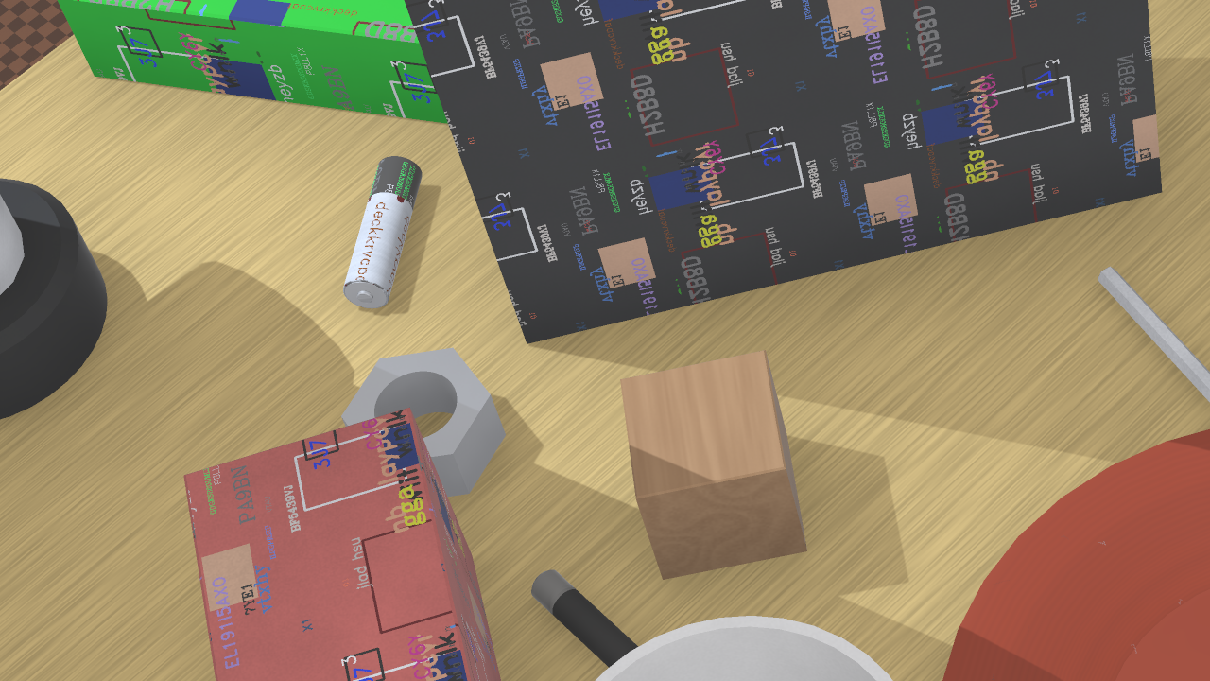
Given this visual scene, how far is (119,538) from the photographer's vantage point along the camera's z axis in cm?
86.7

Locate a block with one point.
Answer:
(712, 465)

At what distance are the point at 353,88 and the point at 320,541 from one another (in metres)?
0.228

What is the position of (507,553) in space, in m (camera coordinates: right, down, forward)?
(-0.028, 0.061, 0.836)

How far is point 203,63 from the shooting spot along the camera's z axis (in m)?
0.961

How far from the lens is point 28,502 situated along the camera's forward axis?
2.895 feet

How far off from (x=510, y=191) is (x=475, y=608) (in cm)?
11.9

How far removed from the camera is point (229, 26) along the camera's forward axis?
3.084ft

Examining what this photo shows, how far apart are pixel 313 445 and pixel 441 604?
66 millimetres

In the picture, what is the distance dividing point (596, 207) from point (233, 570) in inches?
6.16

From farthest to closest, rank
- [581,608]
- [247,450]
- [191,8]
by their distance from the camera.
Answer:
1. [191,8]
2. [247,450]
3. [581,608]

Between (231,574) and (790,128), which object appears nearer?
(231,574)

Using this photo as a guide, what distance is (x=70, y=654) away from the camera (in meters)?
0.845

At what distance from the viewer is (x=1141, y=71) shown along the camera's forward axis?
827 millimetres

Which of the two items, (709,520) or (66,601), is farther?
(66,601)

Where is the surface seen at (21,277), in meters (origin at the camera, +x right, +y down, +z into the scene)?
(-0.177, -0.019, 0.891)

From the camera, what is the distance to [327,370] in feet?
2.923

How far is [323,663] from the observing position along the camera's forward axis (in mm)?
736
